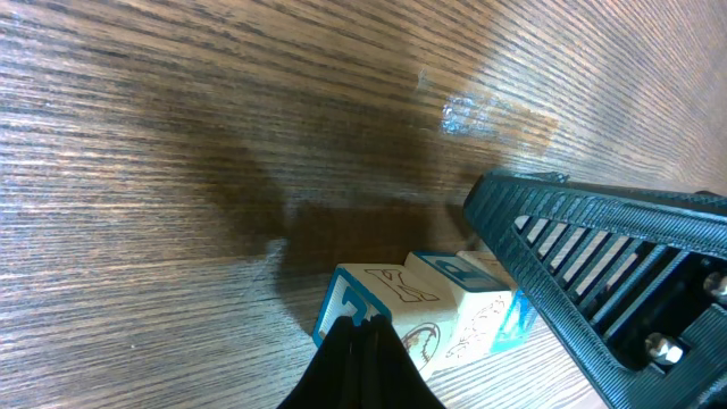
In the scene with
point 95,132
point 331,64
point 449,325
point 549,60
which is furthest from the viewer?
point 549,60

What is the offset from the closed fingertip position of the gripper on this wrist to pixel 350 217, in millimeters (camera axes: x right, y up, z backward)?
(-4, 30, -22)

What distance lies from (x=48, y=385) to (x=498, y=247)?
123mm

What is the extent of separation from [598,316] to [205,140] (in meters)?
0.116

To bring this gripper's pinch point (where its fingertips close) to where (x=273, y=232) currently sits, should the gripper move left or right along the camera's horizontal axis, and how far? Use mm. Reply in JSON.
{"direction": "left", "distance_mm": 24}

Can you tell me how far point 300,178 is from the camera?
101 mm

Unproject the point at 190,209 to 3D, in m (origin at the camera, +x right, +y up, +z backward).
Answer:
(-0.041, -0.001, -0.087)

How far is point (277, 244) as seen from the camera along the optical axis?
0.345 feet

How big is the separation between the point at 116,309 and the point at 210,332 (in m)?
0.025

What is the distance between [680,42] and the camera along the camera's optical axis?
213 millimetres

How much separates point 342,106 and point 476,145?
0.205ft

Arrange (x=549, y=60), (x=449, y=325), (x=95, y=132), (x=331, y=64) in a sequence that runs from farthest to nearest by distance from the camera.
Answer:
(x=549, y=60), (x=449, y=325), (x=331, y=64), (x=95, y=132)

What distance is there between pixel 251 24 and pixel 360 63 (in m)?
0.030

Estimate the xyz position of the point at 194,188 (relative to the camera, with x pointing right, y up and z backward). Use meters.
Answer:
(-0.040, 0.004, -0.086)

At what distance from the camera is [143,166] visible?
7.8 cm

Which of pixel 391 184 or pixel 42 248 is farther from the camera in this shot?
pixel 391 184

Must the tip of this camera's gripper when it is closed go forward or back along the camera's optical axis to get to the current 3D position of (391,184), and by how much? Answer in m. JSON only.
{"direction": "forward", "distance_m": 0.027}

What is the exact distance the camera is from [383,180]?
0.391ft

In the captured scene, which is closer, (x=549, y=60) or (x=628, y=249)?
(x=628, y=249)

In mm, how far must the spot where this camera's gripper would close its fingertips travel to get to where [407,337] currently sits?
16

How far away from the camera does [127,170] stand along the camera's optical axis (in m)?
0.077

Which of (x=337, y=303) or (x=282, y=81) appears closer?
(x=282, y=81)

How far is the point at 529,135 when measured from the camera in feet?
0.519

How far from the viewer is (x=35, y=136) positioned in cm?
6.7

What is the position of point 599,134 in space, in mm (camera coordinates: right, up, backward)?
(126, 38, -196)

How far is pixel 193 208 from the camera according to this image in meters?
0.088

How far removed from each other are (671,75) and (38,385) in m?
0.323
